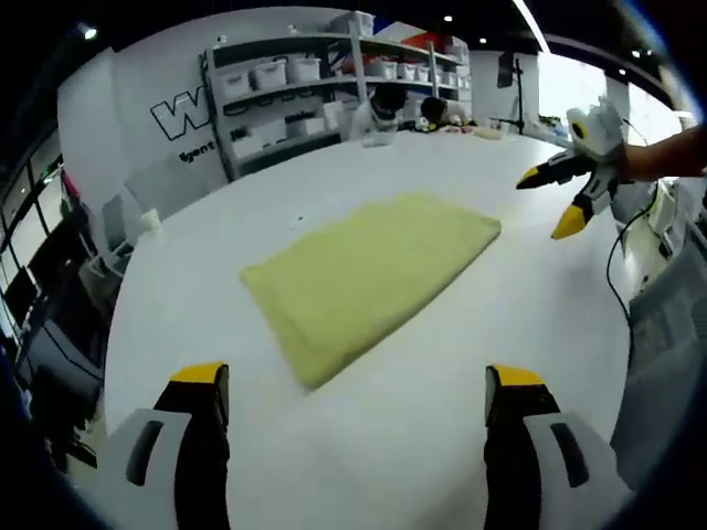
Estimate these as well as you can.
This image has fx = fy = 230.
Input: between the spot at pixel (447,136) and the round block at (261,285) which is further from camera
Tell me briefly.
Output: I don't see a round block.
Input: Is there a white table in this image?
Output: Yes
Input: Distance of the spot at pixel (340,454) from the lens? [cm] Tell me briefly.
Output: In camera coordinates, the spot at pixel (340,454) has a depth of 13.7 centimetres.
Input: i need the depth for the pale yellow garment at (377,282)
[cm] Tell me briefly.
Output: The range from the camera to the pale yellow garment at (377,282) is 27.9 centimetres.
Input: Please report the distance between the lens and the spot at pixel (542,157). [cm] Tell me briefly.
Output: The camera is separated from the spot at pixel (542,157) by 75.7 centimetres.
